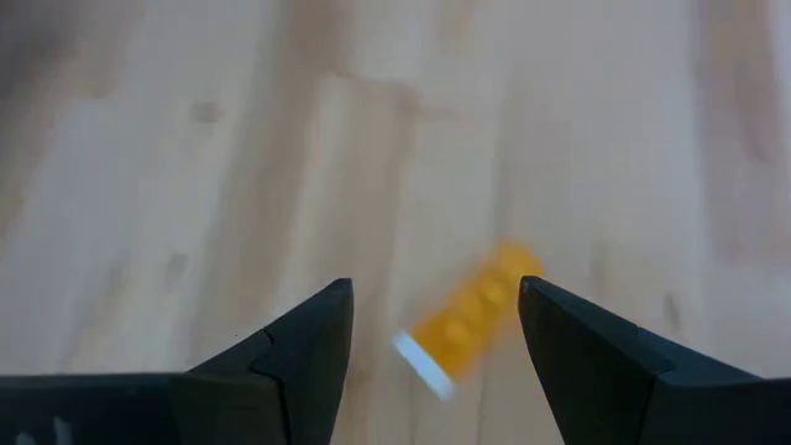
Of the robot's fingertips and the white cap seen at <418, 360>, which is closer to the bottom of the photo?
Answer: the white cap seen at <418, 360>
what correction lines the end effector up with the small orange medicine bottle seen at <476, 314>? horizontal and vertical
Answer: 2.2cm to the right, 3.6cm down
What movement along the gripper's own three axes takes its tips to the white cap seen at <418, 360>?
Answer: 0.2cm to the left, 5.1cm down, 3.8cm forward
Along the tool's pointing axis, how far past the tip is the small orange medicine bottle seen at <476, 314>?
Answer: 4.8cm
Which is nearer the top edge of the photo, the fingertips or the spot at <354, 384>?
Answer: the fingertips
